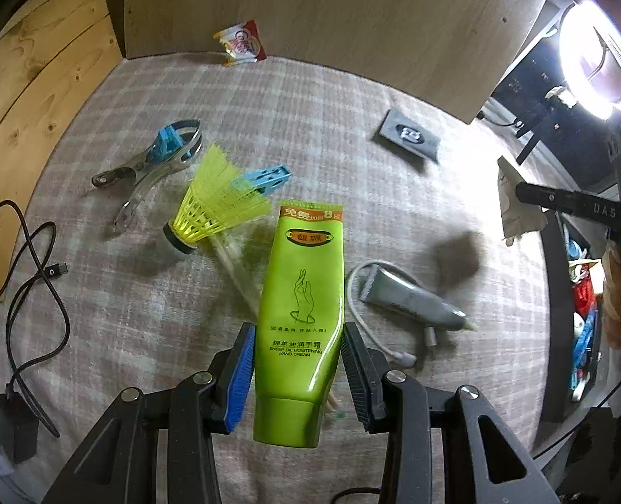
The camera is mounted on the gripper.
the spot at (478, 211) camera depth - 0.257 meters
the spot at (423, 298) camera depth - 0.194 meters
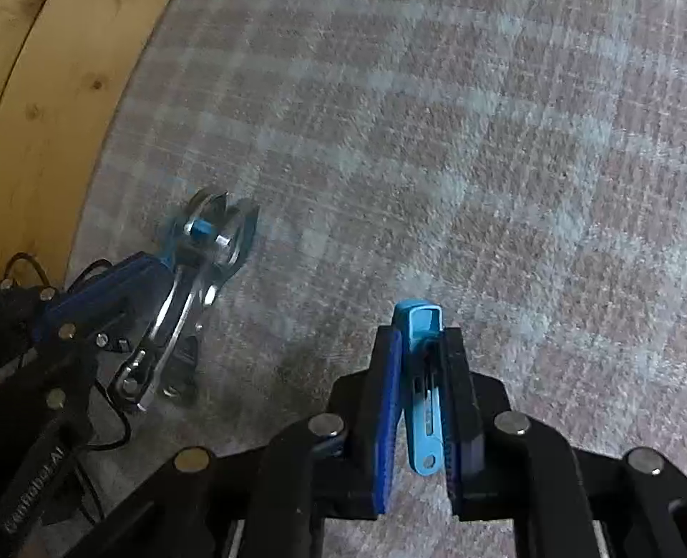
the spot at (74, 369) camera depth - 0.134 meters
the spot at (211, 340) camera depth - 0.214 meters
